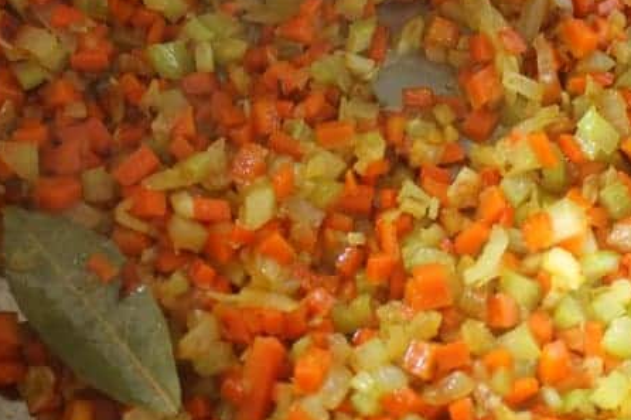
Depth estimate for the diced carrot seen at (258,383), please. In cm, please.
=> 43.2 cm.
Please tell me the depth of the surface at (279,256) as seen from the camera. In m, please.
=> 0.450 m.
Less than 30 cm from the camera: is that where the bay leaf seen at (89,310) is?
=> No.
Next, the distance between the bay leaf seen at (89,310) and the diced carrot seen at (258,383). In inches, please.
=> 1.7 in.
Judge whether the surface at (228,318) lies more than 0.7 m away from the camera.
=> No.
